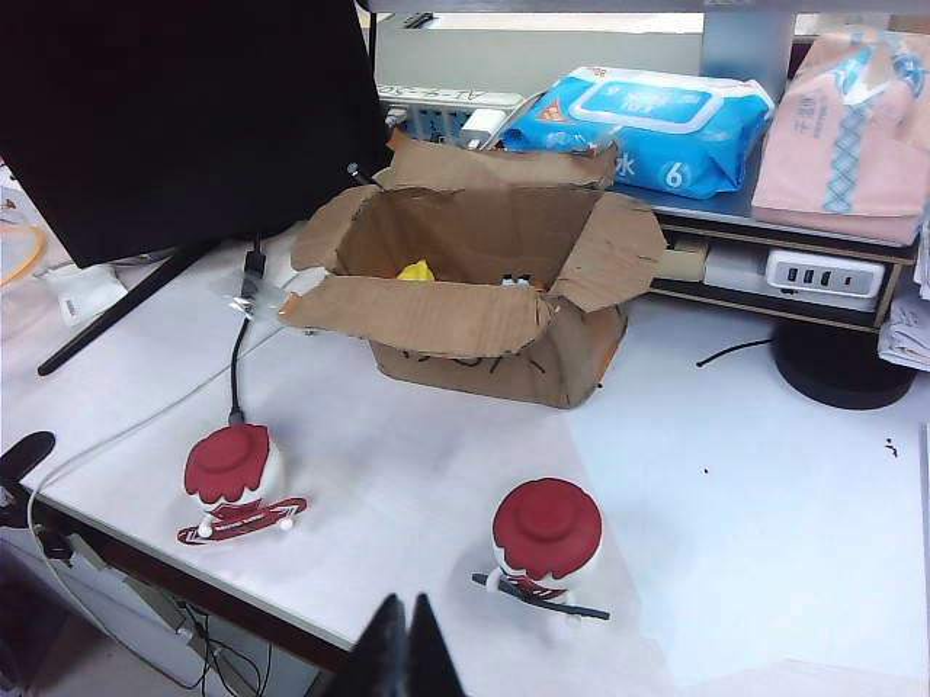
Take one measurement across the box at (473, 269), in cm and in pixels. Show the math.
True span ≈ 20.2 cm
Opposite edges: (454, 388), (494, 151)
Apparent span = √((494 - 454)² + (388 - 151)²) = 240 px
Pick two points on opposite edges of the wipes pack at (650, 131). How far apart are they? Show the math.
True span ≈ 19.2 cm
Opposite edges: (518, 119), (753, 142)
Apparent span = √((753 - 518)² + (142 - 119)²) = 236 px
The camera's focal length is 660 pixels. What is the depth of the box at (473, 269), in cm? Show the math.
Depth = focal length · true span / apparent span = 660 · 20.2 / 240 = 55.5 cm
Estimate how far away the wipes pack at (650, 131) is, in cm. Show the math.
Depth = focal length · true span / apparent span = 660 · 19.2 / 236 = 53.7 cm
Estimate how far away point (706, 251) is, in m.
0.550
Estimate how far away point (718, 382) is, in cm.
53.5
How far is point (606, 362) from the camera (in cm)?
54.6
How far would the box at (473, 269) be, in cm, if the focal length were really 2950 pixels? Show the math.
Depth = focal length · true span / apparent span = 2950 · 20.2 / 240 = 248.3 cm
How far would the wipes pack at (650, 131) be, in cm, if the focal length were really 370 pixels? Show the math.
Depth = focal length · true span / apparent span = 370 · 19.2 / 236 = 30.1 cm
